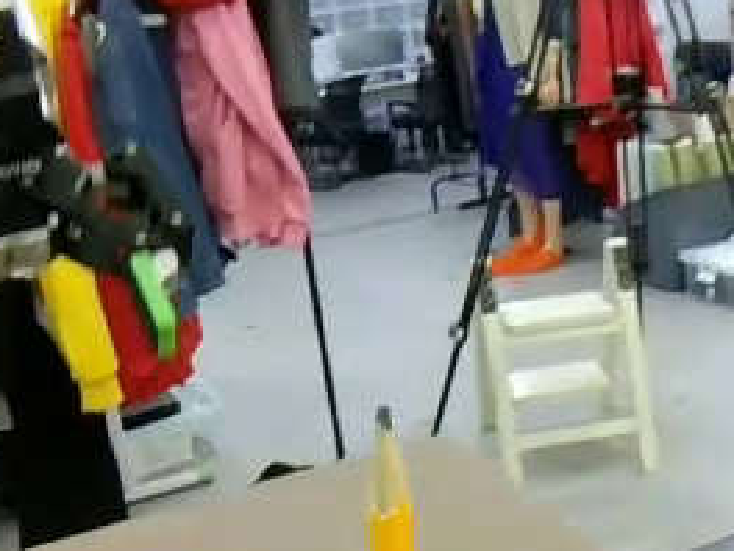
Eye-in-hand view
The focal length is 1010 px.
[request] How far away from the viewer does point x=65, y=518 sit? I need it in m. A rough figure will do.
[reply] 1.8m
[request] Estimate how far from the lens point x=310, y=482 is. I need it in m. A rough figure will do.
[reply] 0.8m
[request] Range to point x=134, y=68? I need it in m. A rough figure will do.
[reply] 1.8m
